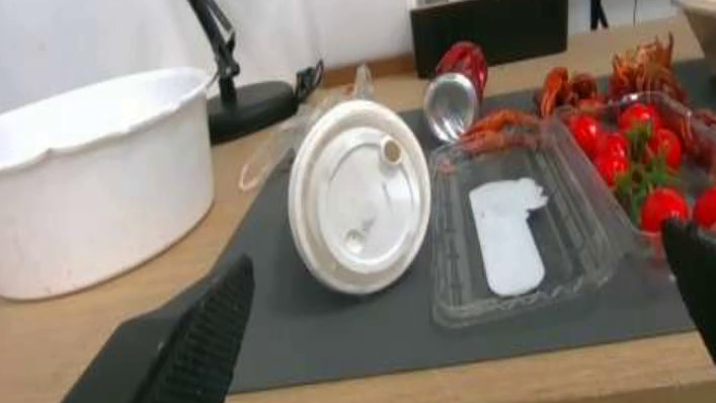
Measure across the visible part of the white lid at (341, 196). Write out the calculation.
Real size ≈ 8.7 cm
Endpoints: (289, 196), (429, 196)
Size in pixels = 429 − 289 = 140 px
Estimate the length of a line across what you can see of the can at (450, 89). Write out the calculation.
Real size ≈ 5.3 cm
Endpoints: (428, 84), (482, 98)
Size in pixels = √((482 − 428)² + (98 − 84)²) = 56 px
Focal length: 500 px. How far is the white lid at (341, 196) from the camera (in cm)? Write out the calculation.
Distance from the camera = focal length × real size ÷ size in pixels = 500 × 8.7 ÷ 140 = 31.1 cm
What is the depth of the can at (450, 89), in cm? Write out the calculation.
Distance from the camera = focal length × real size ÷ size in pixels = 500 × 5.3 ÷ 56 = 47.3 cm
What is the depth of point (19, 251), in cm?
37.0
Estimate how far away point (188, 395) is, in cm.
8.9
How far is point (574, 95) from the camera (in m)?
0.480
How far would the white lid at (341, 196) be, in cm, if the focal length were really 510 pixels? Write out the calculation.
Distance from the camera = focal length × real size ÷ size in pixels = 510 × 8.7 ÷ 140 = 31.7 cm
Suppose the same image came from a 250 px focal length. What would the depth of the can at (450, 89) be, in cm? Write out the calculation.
Distance from the camera = focal length × real size ÷ size in pixels = 250 × 5.3 ÷ 56 = 23.7 cm
